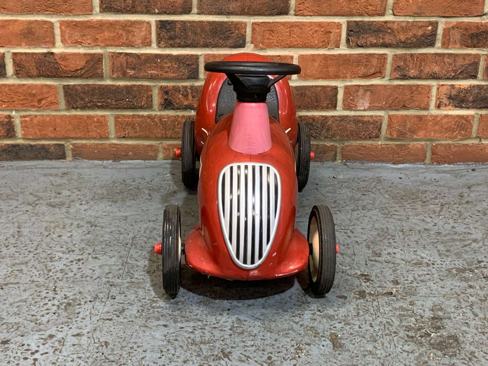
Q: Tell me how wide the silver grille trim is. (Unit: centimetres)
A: Close to 11 centimeters.
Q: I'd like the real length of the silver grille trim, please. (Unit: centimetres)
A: Around 19 centimeters long.
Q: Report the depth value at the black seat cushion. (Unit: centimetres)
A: Roughly 179 centimeters.
